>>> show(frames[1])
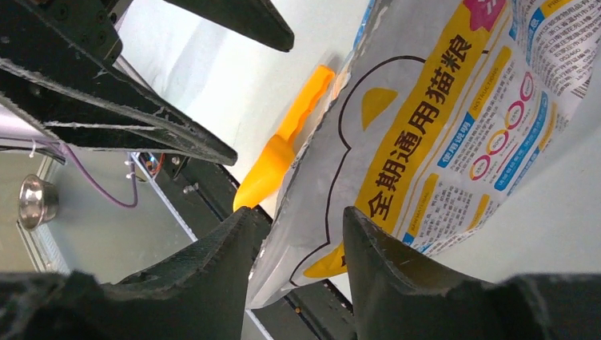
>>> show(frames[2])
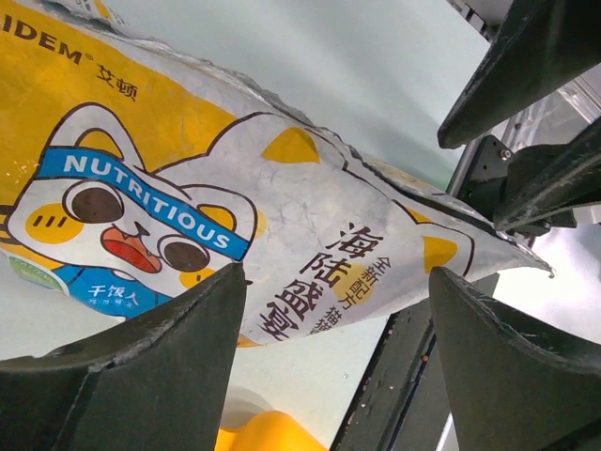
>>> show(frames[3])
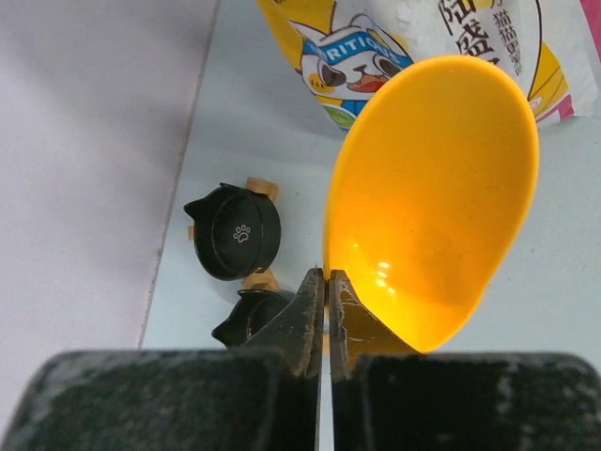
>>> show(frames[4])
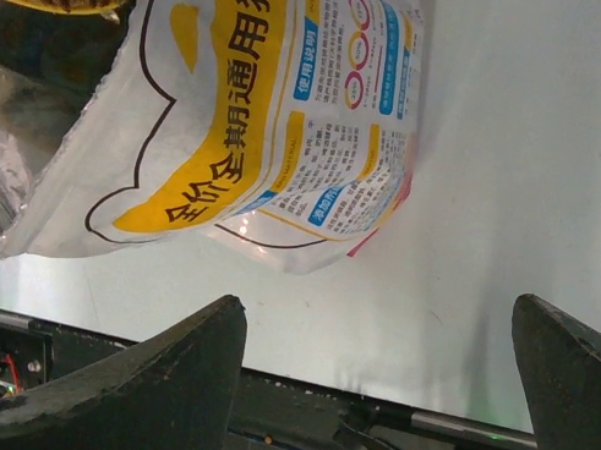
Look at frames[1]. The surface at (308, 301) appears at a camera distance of 45.5cm.
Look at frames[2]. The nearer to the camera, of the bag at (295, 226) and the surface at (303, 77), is the bag at (295, 226).
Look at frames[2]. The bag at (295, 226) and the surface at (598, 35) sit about 14.5cm from each other.
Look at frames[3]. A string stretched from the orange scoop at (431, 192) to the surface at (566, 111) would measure 26.3cm.
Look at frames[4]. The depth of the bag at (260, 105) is 22.0cm.
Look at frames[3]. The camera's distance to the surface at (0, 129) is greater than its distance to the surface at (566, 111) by 18.8cm.
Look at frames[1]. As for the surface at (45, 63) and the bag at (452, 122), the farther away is the bag at (452, 122).
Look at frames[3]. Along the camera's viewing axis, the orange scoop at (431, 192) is 14.8cm out.
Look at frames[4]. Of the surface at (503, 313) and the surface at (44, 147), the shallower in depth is the surface at (44, 147).
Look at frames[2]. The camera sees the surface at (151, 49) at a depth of 14.8cm.
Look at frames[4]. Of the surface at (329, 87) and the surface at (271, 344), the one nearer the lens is the surface at (329, 87).
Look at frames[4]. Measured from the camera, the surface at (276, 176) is 24.1cm away.
